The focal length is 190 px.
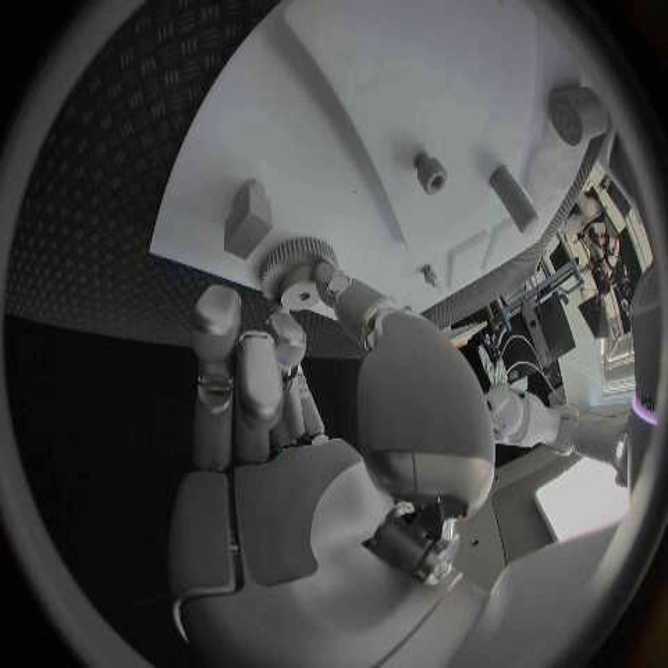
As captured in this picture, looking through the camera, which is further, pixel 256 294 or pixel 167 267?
pixel 256 294

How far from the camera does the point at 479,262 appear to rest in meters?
0.209

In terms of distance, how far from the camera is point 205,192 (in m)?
0.069

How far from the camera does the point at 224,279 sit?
0.126 metres

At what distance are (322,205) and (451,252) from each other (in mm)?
162

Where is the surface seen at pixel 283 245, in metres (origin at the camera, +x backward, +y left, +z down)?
(-0.114, 0.029, -0.045)

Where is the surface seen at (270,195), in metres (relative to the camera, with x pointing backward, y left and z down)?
(-0.084, 0.030, -0.057)

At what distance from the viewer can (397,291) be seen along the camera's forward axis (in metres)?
0.229

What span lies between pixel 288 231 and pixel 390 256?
0.319 ft

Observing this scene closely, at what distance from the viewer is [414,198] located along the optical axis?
0.093 meters

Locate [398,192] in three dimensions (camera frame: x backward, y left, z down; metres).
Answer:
(-0.088, -0.039, -0.062)

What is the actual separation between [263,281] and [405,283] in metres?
0.169

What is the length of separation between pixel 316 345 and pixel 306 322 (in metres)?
0.102

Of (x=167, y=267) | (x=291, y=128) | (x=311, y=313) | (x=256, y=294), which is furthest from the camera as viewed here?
(x=311, y=313)

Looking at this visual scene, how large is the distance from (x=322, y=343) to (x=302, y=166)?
26.2 cm

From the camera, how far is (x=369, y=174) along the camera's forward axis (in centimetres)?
8.8

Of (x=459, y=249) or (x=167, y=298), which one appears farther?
(x=459, y=249)

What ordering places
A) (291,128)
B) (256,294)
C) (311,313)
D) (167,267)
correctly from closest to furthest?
1. (291,128)
2. (167,267)
3. (256,294)
4. (311,313)

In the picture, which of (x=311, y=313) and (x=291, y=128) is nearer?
(x=291, y=128)

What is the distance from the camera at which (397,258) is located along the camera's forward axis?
0.166 metres

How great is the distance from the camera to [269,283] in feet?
0.403

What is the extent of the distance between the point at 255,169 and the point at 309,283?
6.6 centimetres

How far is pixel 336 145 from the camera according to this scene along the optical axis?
71 millimetres
